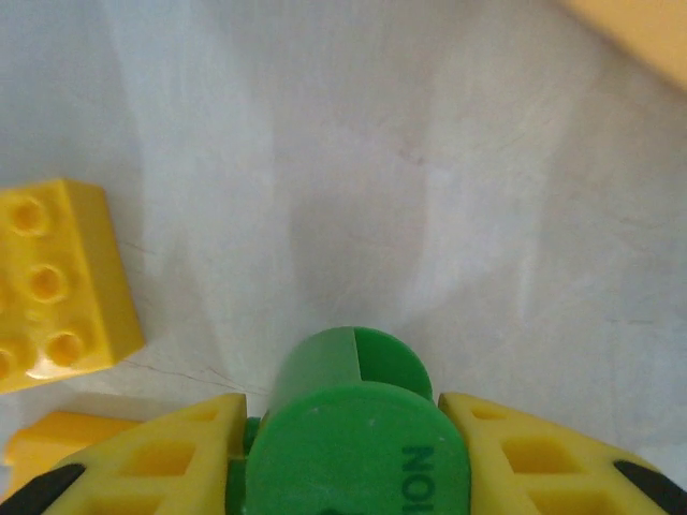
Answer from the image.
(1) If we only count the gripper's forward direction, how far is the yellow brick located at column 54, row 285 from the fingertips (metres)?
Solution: 0.019
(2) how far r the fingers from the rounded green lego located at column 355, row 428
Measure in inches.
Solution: 1.1
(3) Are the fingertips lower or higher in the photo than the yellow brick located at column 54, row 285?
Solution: lower
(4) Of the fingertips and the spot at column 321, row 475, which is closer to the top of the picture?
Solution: the fingertips
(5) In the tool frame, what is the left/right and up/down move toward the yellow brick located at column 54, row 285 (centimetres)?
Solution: 7.0 to the left, 2.3 up
